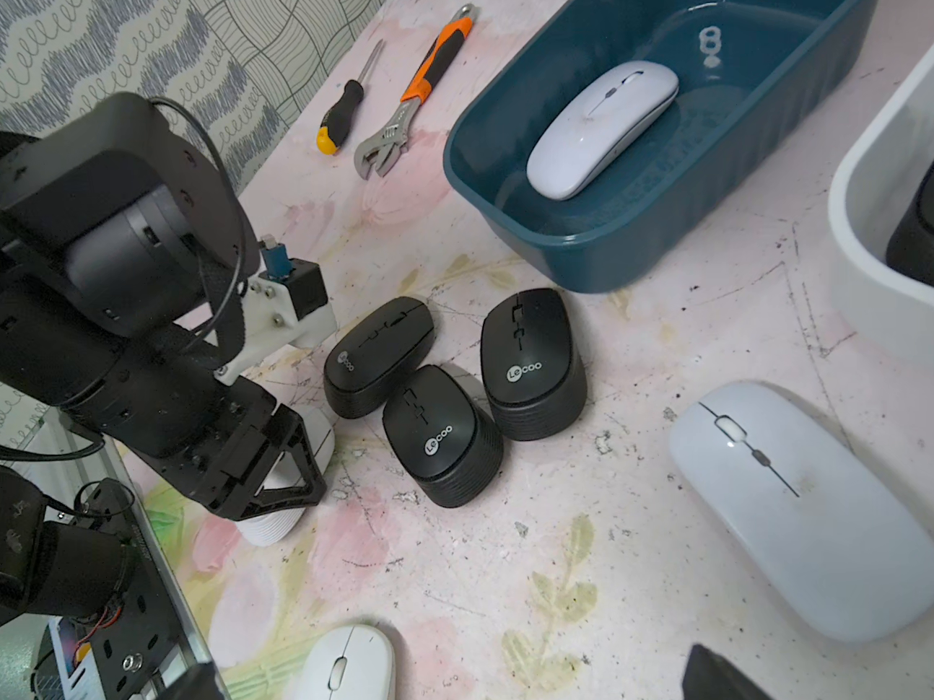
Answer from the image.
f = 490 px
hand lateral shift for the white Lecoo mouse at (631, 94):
Right by 0.119m
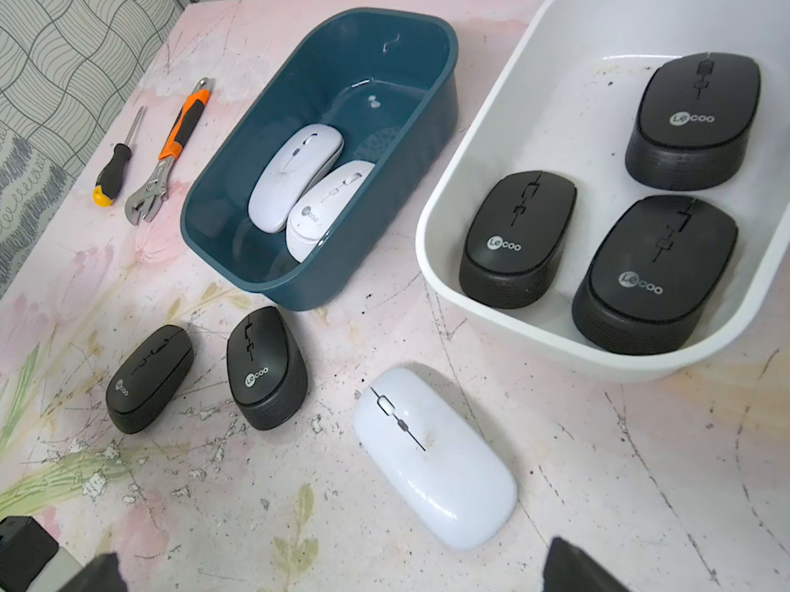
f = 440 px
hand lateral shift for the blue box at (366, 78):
Right by 0.030m
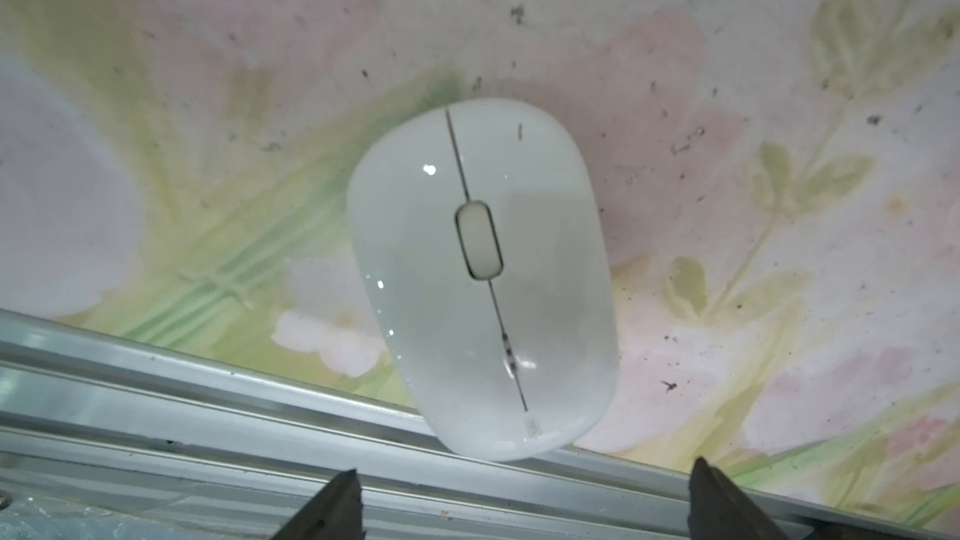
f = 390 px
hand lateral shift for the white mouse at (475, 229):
Left by 0.011m
